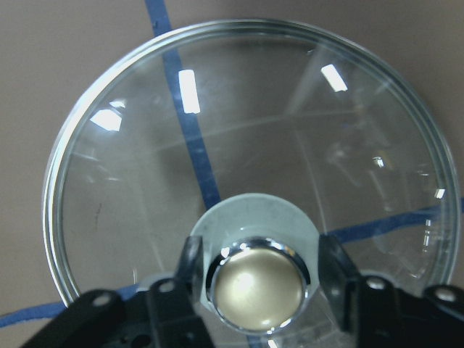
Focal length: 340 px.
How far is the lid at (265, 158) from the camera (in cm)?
19.8
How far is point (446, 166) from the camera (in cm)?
19.9
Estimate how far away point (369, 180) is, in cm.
20.2
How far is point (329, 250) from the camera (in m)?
0.139
